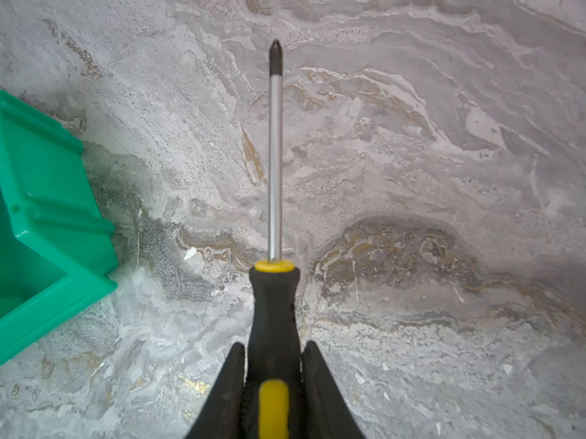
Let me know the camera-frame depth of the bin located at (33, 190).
14.9 centimeters.

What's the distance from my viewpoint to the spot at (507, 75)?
20.4 centimeters.

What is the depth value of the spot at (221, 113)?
22.0 centimeters.

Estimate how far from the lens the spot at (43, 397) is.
19.1 centimeters.

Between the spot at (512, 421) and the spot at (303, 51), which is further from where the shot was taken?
The spot at (303, 51).

